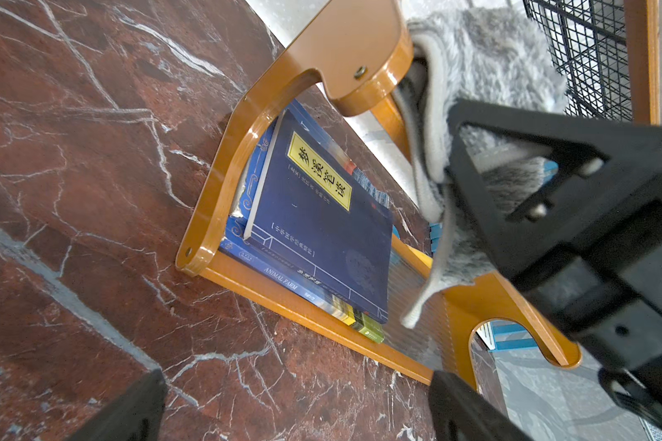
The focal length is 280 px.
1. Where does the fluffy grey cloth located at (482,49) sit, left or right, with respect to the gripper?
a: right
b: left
a
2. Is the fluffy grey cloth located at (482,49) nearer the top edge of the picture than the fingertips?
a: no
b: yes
b
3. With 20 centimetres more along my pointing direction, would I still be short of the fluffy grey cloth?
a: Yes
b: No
b
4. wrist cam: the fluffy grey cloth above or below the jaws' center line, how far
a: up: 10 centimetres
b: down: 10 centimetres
a
